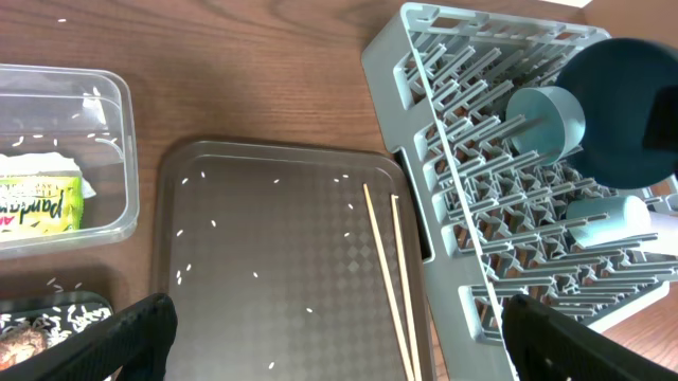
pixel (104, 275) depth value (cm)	31.1
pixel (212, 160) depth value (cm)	37.7
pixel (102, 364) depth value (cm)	6.7
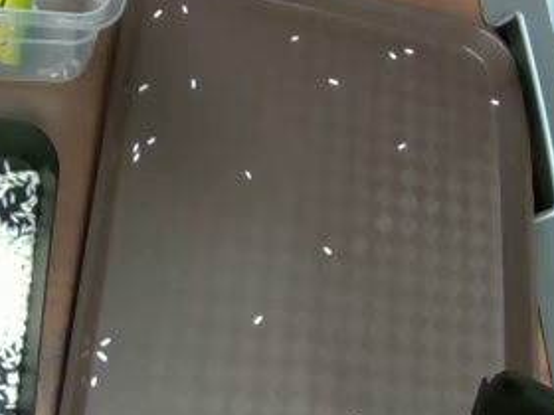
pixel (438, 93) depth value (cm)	48.3
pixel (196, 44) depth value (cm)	42.2
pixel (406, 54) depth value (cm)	48.1
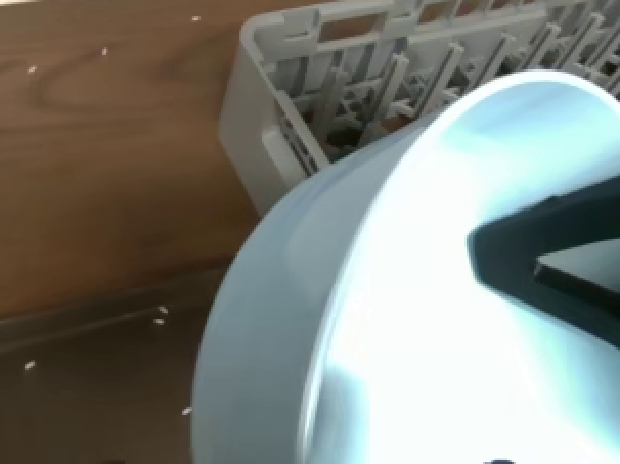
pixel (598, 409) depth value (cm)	16.9
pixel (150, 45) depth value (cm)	56.7
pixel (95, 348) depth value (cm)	41.4
